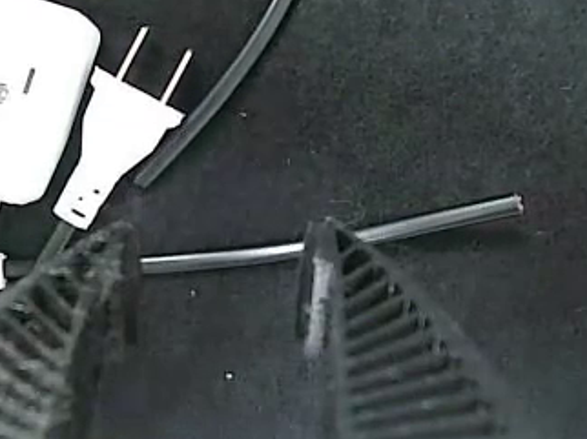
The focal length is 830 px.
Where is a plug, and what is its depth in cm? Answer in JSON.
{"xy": [126, 122], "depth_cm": 20.2}
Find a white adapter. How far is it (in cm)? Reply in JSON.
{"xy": [26, 50], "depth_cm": 19.8}
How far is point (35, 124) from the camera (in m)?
0.20
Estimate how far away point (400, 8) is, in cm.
20.6
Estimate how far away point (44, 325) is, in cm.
10.8
